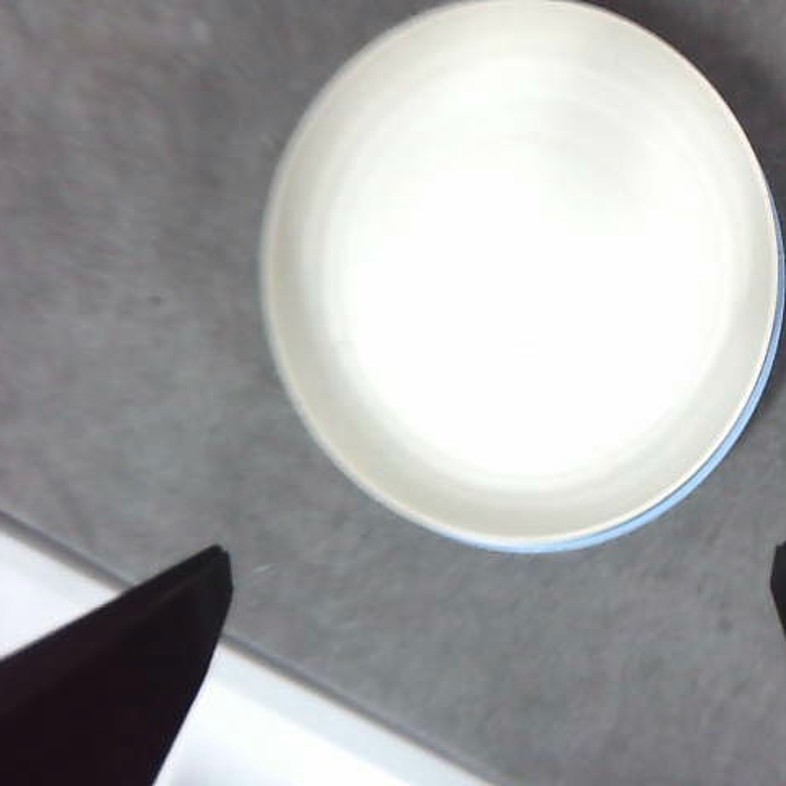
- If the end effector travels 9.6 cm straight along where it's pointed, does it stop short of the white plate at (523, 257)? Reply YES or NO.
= YES.
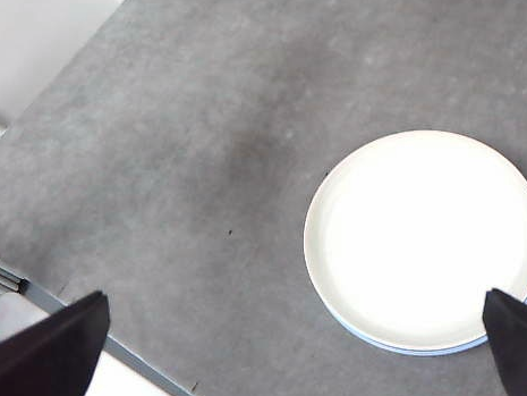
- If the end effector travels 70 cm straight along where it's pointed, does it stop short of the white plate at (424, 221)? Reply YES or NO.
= NO.
